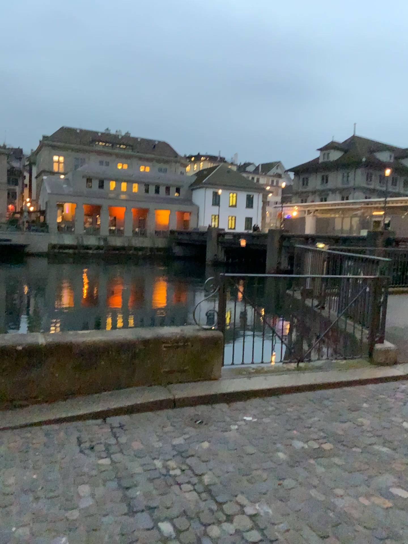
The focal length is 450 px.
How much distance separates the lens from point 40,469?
271cm

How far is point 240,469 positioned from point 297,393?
167 centimetres

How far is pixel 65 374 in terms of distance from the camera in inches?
154

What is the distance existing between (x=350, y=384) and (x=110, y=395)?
242 centimetres

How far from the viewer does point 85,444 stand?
3.07 m

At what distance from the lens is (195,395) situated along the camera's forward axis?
13.4ft

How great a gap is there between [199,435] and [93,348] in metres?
1.30

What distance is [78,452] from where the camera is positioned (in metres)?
2.95

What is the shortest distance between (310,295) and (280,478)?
2593 millimetres

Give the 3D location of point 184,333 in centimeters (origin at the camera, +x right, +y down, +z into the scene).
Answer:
(-17, 65, 430)

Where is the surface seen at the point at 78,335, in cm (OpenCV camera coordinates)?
(-108, 61, 391)

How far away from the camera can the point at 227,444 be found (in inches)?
123

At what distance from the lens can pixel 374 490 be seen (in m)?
2.56

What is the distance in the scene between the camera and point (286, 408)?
152 inches

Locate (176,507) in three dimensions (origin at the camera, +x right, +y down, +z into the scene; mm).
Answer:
(-139, 1259, 2342)

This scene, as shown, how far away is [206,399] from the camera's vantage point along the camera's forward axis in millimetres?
4051

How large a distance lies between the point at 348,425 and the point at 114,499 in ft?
6.44
